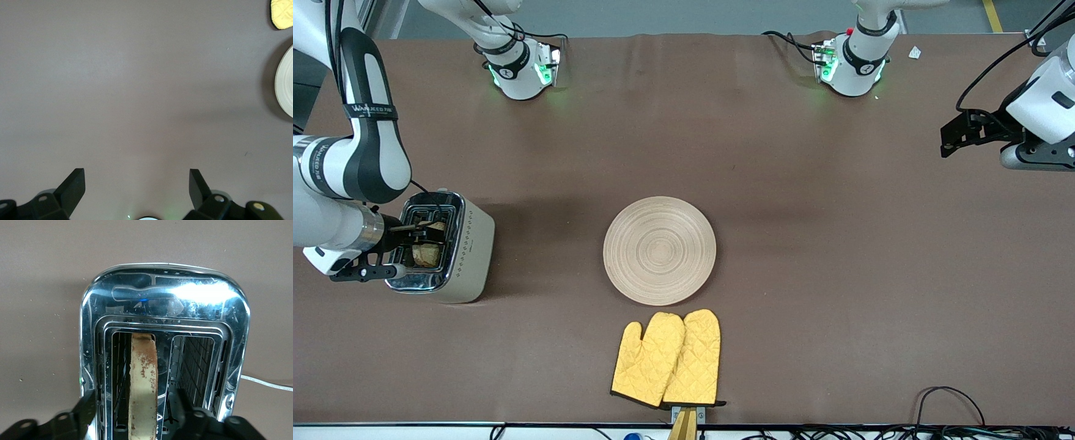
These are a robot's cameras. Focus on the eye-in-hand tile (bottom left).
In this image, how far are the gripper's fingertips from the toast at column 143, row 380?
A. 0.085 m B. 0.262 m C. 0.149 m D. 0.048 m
D
